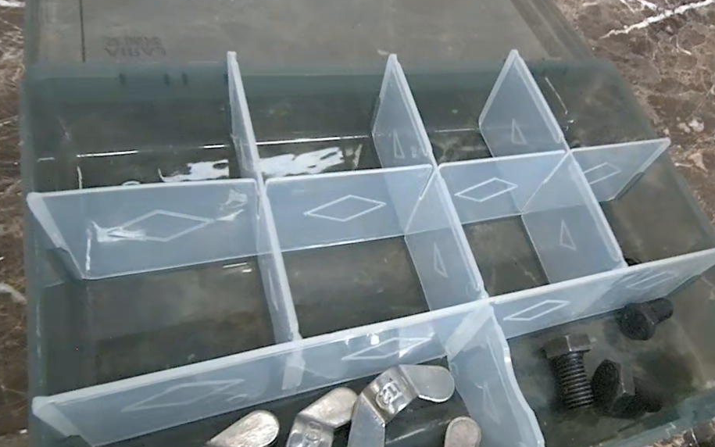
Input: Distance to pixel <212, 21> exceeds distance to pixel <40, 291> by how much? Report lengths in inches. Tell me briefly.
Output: Just about 5.8 inches.
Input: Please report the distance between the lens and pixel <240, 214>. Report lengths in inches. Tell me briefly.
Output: Somewhere near 8.8 inches.
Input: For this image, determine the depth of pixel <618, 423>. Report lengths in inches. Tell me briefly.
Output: Around 9.4 inches.
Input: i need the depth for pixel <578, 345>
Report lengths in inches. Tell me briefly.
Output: About 9.2 inches.
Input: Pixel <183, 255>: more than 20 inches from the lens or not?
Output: no
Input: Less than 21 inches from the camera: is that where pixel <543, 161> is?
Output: yes
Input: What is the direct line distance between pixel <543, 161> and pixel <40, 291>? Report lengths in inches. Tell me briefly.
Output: About 8.1 inches.
